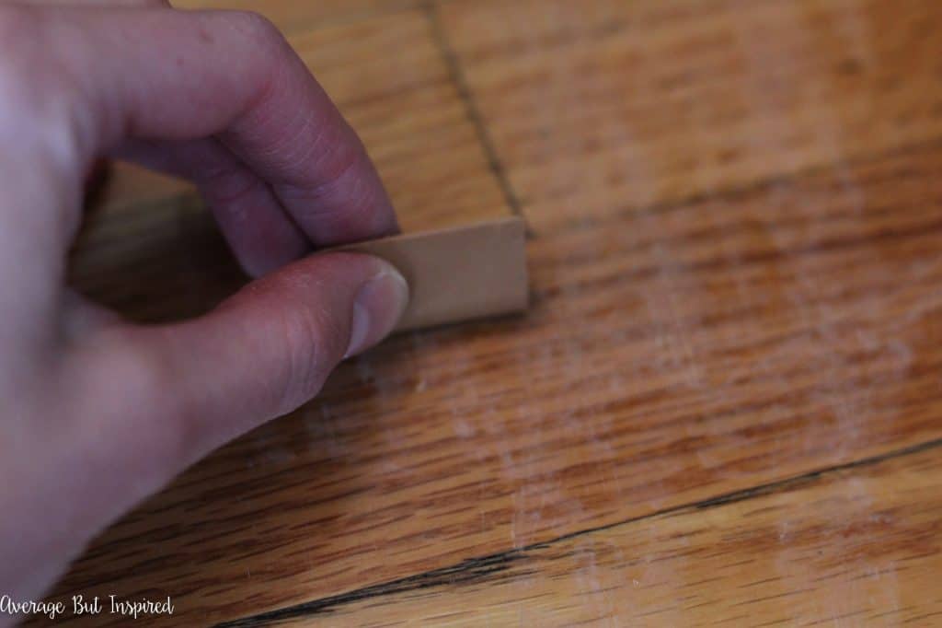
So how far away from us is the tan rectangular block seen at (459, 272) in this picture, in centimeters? It's about 24.0 cm away.
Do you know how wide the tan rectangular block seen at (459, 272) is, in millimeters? Looks like 17 mm.
